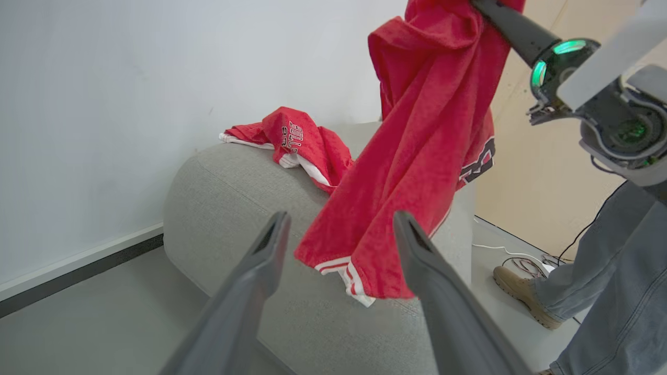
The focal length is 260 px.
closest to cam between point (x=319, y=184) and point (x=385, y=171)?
Point (x=385, y=171).
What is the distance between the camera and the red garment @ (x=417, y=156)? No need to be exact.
22cm.
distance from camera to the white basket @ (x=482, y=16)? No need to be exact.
This image doesn't seem to have a white basket in it.
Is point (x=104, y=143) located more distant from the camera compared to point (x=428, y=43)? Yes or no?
Yes.
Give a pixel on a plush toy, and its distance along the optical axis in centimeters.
I can't see the plush toy here.
